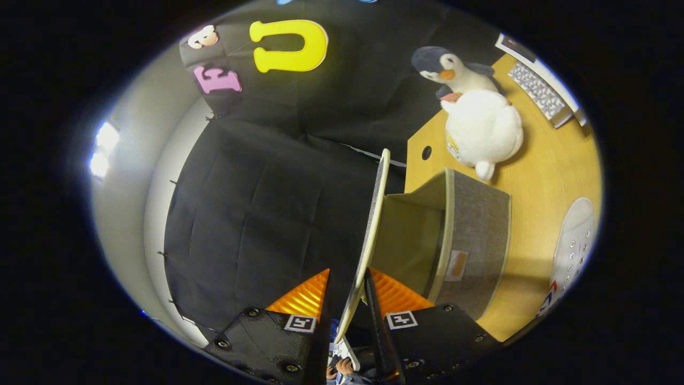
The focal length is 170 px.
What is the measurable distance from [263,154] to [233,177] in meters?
0.25

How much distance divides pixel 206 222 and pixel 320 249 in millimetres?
754

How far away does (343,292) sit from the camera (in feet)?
2.88

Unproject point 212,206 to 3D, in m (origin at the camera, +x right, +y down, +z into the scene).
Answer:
(-0.833, 0.047, 0.856)

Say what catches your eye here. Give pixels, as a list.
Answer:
- lid (371, 224)
- worktop (539, 176)
- shoe (574, 240)

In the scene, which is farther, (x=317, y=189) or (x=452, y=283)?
(x=317, y=189)

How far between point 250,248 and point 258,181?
448mm

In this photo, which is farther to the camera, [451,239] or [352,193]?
[352,193]

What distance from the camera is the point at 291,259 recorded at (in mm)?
872

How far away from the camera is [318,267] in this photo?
2.911 feet

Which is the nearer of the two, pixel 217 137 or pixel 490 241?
pixel 490 241

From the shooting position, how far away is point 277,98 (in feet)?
2.29

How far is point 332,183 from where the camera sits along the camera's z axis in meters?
1.00

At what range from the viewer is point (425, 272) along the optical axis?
328 millimetres

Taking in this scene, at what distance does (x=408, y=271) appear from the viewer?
0.32 m

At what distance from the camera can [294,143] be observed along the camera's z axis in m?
1.00

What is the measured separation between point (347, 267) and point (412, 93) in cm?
99.6

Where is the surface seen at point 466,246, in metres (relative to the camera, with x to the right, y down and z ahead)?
(0.122, 0.055, 0.144)
